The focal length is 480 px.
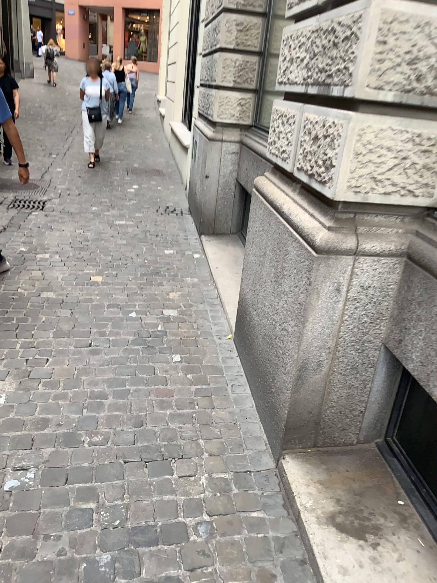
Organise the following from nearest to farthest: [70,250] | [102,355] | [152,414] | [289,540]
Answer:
[289,540]
[152,414]
[102,355]
[70,250]

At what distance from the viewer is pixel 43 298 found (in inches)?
127

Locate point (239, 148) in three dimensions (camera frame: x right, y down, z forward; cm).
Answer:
(20, -129, 456)

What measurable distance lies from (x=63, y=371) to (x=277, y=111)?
1.65 meters

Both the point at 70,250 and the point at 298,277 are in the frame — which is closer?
the point at 298,277

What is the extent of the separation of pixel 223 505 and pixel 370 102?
146 cm

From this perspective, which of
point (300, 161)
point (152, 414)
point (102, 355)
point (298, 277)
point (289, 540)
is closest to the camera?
point (289, 540)

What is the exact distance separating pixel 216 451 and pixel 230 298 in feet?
5.25

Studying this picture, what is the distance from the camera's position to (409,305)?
5.44ft

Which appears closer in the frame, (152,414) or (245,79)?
(152,414)

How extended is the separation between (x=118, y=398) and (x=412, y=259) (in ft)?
4.73

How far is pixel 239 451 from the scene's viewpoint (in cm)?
202

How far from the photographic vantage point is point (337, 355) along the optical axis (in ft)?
5.90

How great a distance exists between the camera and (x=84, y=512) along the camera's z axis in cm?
166

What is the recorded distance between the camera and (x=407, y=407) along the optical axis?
1.87m

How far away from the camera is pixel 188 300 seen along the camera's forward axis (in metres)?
3.39

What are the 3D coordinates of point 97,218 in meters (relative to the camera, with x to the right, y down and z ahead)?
(-1.19, -0.66, 4.82)

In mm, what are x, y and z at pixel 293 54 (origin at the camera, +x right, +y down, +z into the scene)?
(325, -986, 2074)

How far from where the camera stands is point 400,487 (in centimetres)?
177

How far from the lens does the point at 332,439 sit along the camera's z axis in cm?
196

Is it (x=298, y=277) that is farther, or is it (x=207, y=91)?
(x=207, y=91)

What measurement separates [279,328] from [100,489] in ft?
2.96

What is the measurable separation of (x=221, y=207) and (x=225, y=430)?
118 inches
